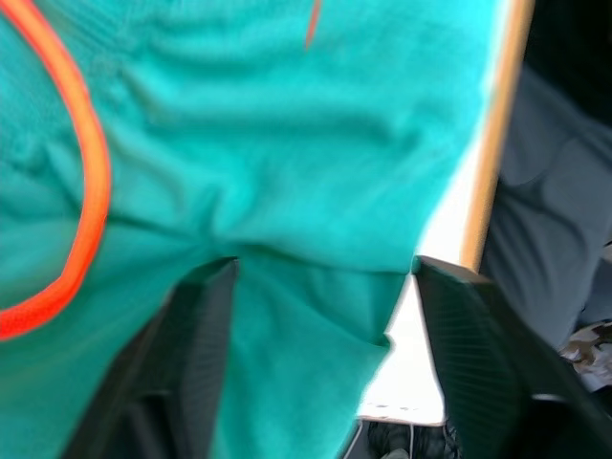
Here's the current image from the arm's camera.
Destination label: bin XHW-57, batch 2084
(1) Depth ordering question: the spot at (x=206, y=312) in front of the spot seen at (x=288, y=142) relative to the camera? True or false?
Solution: true
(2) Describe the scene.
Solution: A wrinkled teal cloth with orange markings or strips covers most of a white surface with a wood-coloured edge. Two dark gripper fingers reach in from the bottom. Someone in dark grey clothing is partly visible on the right.
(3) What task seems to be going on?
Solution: Handling or folding a cloth
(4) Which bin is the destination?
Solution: The destination is bin XHW-57.
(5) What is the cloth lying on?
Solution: It is lying on a white tabletop with a wood-coloured edge.
